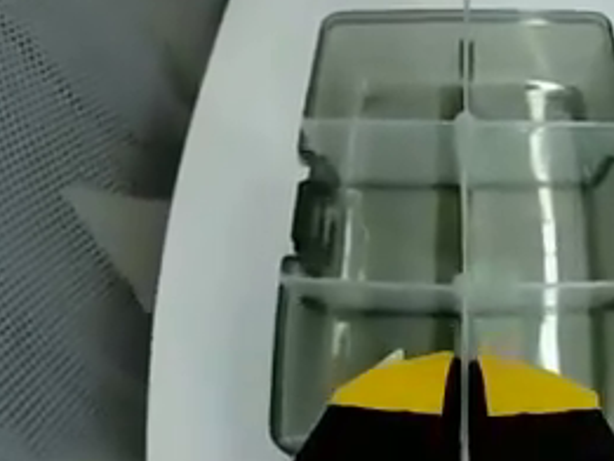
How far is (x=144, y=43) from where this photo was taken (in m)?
0.254

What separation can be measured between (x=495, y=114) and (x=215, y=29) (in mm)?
176

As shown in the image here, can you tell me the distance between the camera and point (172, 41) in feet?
0.868

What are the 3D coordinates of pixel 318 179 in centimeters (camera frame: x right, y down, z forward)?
(0.4, -1.8, 17.6)

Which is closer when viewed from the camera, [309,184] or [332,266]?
[309,184]

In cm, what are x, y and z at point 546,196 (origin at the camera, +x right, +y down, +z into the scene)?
(9.5, -1.2, 18.2)

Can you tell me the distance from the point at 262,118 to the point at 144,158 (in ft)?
0.245

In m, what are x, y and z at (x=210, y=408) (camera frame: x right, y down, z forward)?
(-0.044, 0.075, 0.200)

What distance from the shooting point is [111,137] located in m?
0.249

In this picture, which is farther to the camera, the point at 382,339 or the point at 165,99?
the point at 165,99

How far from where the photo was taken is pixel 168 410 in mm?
206

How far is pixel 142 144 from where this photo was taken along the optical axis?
0.260m

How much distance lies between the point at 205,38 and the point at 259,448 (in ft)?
0.717

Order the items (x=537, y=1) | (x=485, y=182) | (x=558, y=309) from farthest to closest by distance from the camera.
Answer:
(x=537, y=1) > (x=485, y=182) > (x=558, y=309)

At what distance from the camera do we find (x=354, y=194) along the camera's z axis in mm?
207

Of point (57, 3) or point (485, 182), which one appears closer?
point (485, 182)

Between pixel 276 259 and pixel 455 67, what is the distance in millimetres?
112

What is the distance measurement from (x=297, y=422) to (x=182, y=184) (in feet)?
0.430

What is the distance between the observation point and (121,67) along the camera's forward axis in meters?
0.248

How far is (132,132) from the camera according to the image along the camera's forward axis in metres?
0.257

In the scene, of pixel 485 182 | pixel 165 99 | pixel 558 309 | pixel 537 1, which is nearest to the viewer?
pixel 558 309

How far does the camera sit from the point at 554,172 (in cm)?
17.5

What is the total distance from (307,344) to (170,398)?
0.255 ft
